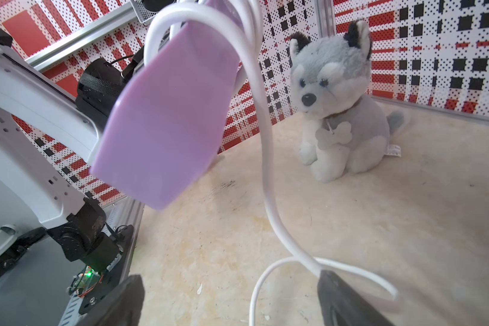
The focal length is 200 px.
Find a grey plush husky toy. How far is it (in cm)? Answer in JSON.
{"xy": [340, 102], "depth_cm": 30.0}
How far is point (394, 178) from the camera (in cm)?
33.6
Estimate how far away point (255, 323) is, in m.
0.259
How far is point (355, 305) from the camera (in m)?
0.072
